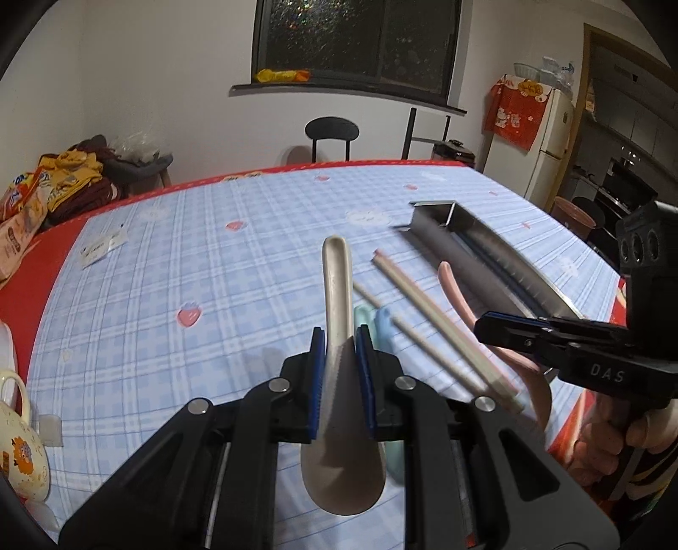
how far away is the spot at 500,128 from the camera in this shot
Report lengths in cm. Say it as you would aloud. One hundred forty-nine centimetres.
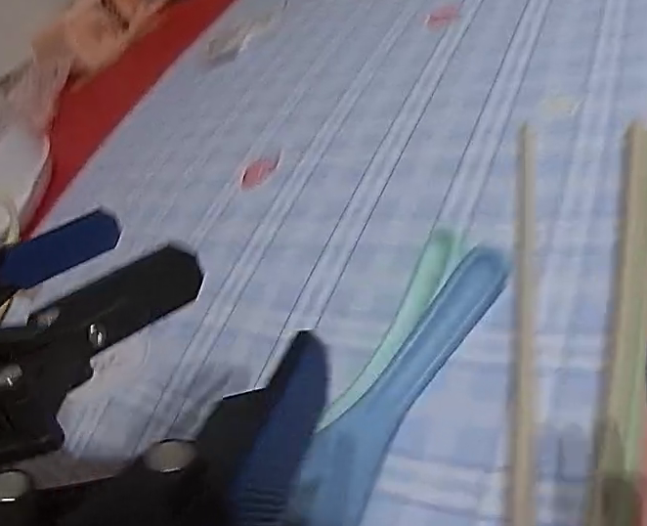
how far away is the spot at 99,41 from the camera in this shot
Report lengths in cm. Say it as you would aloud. Seventy-four centimetres.
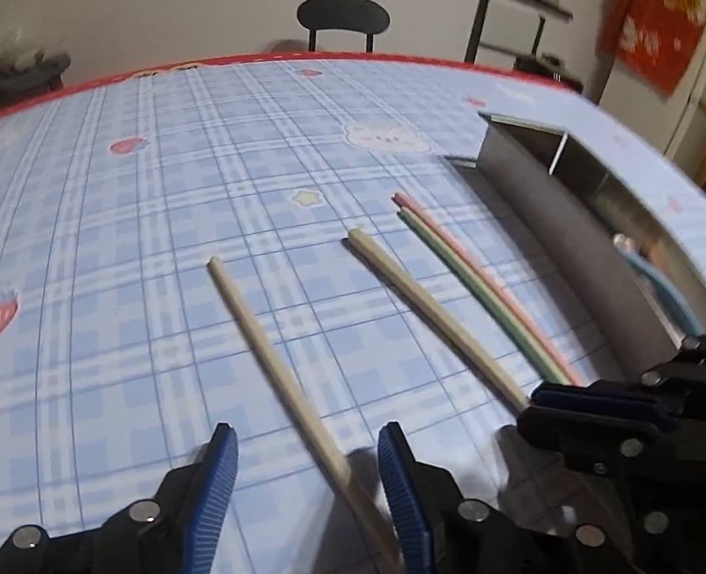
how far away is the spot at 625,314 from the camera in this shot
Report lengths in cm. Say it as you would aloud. Seventeen centimetres.
